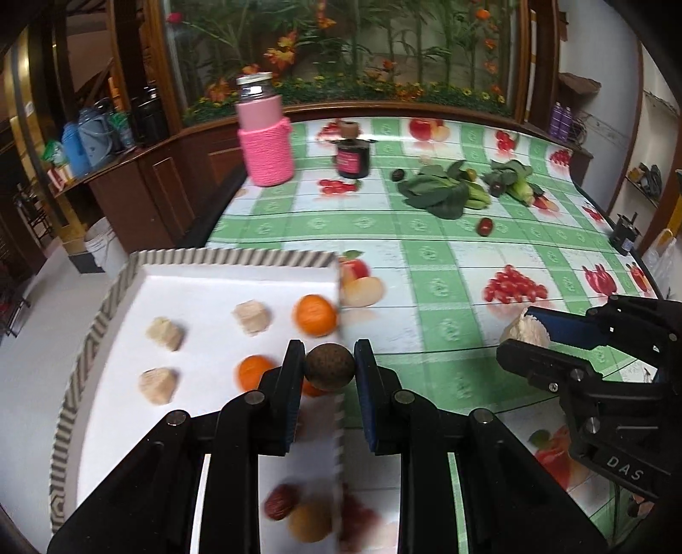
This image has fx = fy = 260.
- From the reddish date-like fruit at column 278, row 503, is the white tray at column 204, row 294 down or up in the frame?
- up
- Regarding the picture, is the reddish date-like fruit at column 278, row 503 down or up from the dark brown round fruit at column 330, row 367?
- down
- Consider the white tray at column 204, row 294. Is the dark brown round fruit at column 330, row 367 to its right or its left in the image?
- right
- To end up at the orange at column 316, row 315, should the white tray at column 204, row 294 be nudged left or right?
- right
